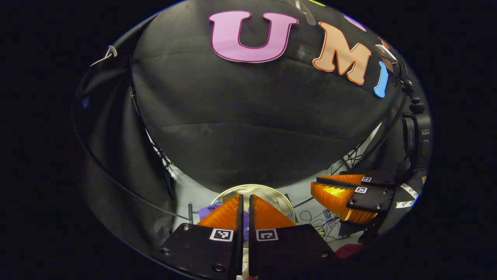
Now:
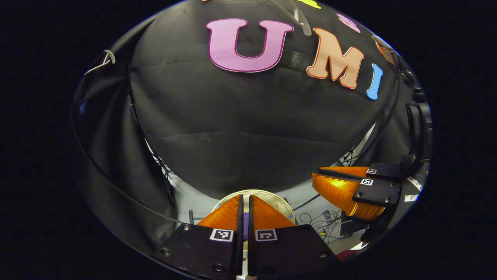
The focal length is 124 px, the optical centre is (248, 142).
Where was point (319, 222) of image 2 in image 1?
[319, 220]
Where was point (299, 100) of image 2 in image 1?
[304, 92]
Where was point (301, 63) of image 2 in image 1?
[307, 56]
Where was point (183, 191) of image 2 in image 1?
[183, 184]
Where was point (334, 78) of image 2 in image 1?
[341, 72]
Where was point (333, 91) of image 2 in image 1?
[340, 85]
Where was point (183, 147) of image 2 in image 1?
[184, 138]
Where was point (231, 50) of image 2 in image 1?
[235, 41]
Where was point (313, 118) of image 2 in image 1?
[318, 112]
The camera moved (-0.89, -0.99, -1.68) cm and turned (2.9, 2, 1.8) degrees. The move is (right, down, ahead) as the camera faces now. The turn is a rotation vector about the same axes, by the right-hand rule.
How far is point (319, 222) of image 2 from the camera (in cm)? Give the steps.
In image 1: (319, 220)
Lens distortion: too large to triangulate
Depth ≈ 71.8 cm
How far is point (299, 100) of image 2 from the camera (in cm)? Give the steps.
In image 1: (304, 92)
Lens distortion: too large to triangulate
Depth ≈ 44.2 cm
